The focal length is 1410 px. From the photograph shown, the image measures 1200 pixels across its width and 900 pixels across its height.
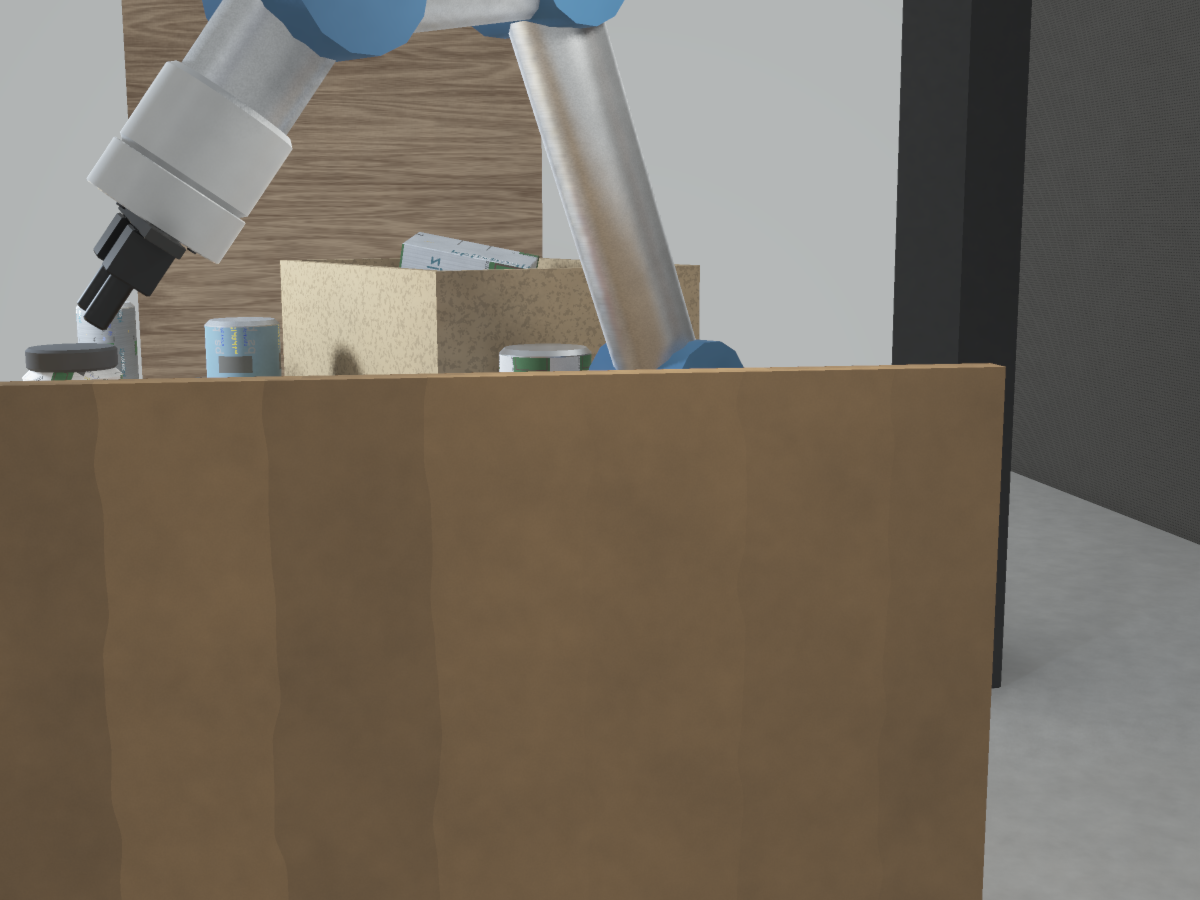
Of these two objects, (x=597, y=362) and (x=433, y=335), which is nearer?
(x=597, y=362)

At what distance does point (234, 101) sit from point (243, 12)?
43 millimetres

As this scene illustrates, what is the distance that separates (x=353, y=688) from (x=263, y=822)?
87 mm

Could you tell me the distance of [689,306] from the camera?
1270mm

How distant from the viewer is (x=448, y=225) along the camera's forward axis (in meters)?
2.760

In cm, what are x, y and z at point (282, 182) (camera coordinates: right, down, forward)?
(-60.8, -51.2, 270.2)

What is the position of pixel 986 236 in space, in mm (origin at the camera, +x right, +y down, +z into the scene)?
(804, -444, 2937)

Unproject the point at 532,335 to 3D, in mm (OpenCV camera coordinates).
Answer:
(-57, -97, 1190)

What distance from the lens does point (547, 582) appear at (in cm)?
75.5

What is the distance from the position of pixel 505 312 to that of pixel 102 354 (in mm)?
340

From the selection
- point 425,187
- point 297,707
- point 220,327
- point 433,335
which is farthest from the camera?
point 425,187

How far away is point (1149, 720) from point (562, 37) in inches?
98.08

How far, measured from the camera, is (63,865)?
2.432ft

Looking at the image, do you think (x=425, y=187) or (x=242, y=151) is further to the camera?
(x=425, y=187)

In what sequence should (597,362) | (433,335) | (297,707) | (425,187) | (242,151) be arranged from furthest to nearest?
(425,187), (433,335), (597,362), (297,707), (242,151)

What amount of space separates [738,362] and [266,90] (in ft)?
1.366

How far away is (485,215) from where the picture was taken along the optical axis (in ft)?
9.080

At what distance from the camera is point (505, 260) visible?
53.19 inches

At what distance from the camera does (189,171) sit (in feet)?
2.144

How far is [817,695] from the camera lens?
78.8cm

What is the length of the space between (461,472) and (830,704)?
0.246m

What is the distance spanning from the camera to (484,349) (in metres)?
1.168

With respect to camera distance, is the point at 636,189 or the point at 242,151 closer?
the point at 242,151
